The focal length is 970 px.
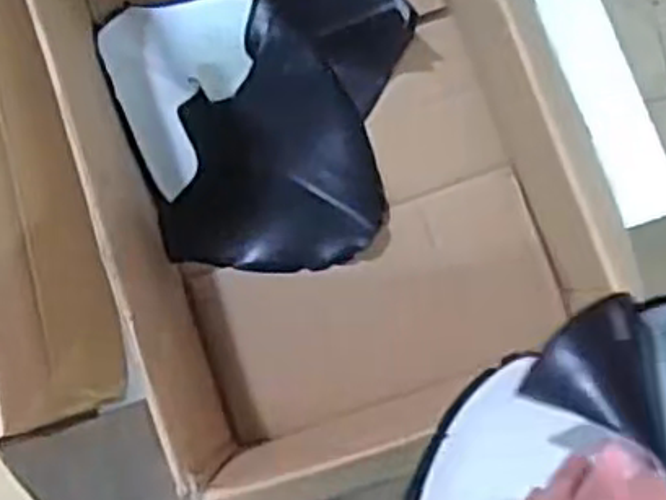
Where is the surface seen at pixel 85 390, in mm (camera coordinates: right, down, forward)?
(-181, 102, 714)

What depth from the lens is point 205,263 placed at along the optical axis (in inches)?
32.71

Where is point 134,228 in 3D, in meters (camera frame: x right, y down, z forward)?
(-0.150, -0.016, 0.732)

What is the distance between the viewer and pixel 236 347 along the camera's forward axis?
82.7cm

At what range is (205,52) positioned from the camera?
79.0 centimetres

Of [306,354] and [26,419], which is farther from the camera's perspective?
[306,354]

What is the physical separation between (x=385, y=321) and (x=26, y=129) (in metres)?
0.34

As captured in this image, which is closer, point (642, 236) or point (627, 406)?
point (627, 406)

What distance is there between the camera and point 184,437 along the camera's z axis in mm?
675

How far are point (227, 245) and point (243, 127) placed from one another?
10.1 cm

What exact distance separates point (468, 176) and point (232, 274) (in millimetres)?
217

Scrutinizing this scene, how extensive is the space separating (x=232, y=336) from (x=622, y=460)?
43.9 cm

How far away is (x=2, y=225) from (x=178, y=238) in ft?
0.62

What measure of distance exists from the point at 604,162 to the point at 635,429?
413 millimetres

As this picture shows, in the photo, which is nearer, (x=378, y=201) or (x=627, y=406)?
(x=627, y=406)

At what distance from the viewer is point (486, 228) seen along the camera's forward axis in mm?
822

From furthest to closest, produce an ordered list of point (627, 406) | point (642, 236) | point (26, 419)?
point (642, 236), point (26, 419), point (627, 406)

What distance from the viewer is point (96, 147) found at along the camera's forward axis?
701 mm

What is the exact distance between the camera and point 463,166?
825mm

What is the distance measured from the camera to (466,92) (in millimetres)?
823

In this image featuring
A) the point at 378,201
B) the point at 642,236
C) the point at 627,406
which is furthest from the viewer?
the point at 642,236

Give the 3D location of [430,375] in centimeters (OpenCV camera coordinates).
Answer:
(8.2, 10.5, 82.9)

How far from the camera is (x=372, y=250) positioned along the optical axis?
83.6 cm
